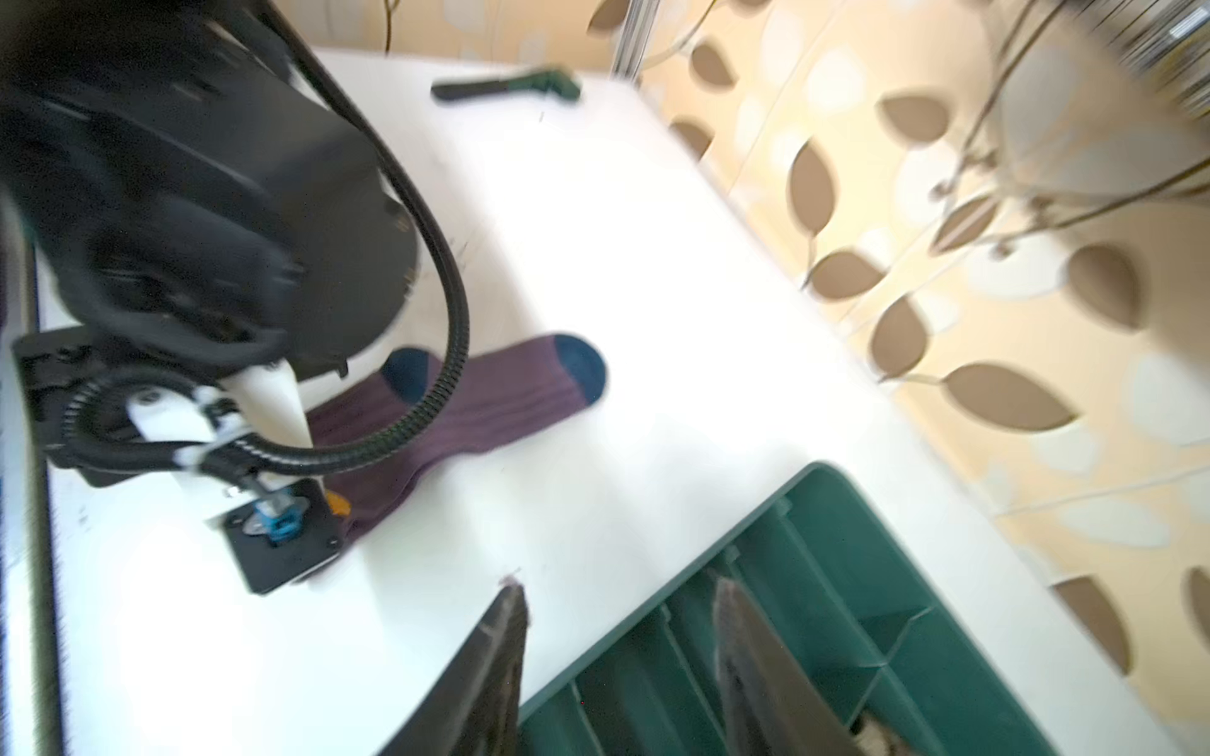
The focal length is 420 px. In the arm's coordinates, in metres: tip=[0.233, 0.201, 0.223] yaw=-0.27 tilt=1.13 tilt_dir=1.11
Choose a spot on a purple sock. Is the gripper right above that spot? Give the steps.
Purple sock: pixel (498, 405)
Where the gripper would land: (484, 662)
Error right in the picture ≈ -0.017 m (as if seen from straight overhead; perspective puts the point's pixel right of the landing spot)
Error up in the picture ≈ 0.164 m
Picture right, in the arm's axes = (cos(yaw), sin(yaw)) = (cos(-0.27), sin(-0.27)) = (0.964, -0.267)
Picture up, in the arm's axes = (-sin(yaw), cos(yaw)) = (0.267, 0.964)
Move = error right × picture right + error up × picture up = -0.017 × (0.964, -0.267) + 0.164 × (0.267, 0.964) = (0.027, 0.163) m
New position = tip + move = (0.233, 0.201) + (0.027, 0.163) = (0.260, 0.364) m
Distance to move = √(0.027² + 0.163²) = 0.165 m
Lined up (within 0.02 m)? 0.165 ≥ 0.02, so no
